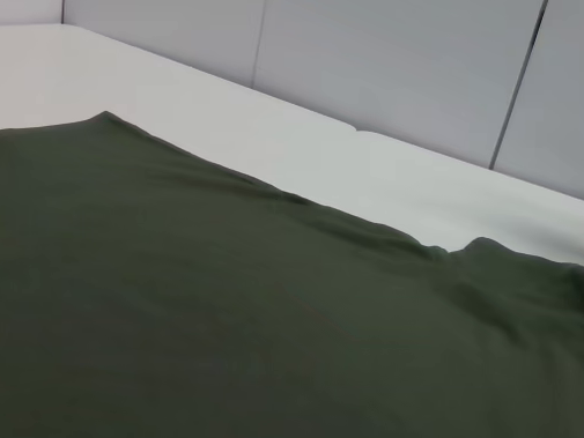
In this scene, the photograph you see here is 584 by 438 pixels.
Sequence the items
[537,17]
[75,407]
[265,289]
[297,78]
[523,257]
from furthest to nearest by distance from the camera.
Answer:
[297,78] > [537,17] > [523,257] > [265,289] > [75,407]

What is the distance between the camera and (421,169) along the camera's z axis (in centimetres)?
82.4

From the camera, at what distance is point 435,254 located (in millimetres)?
598

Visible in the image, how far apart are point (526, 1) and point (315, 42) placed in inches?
10.69

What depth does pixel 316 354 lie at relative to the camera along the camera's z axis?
0.438m

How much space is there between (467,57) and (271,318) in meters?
0.509

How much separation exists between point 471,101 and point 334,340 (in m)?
0.496

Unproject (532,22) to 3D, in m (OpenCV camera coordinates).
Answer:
(0.269, -0.220, 0.796)

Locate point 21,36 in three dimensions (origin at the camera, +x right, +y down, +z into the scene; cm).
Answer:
(-40.1, -27.1, 103.6)

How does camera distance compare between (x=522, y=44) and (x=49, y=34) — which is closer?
(x=522, y=44)

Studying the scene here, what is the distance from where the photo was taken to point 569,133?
815 millimetres

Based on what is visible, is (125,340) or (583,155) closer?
(125,340)

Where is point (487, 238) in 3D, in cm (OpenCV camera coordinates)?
(17.9, 1.8, 65.4)

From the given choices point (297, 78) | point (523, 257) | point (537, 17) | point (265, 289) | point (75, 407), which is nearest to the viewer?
point (75, 407)

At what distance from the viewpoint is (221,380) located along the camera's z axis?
0.398 m

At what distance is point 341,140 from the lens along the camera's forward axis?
2.854 ft

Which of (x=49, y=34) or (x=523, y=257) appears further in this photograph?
(x=49, y=34)

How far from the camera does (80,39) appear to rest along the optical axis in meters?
1.080

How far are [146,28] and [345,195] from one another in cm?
53.3

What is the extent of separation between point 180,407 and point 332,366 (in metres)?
0.100

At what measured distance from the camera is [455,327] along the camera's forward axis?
0.499 metres

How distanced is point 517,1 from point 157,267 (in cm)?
53.7

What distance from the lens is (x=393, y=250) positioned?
592mm
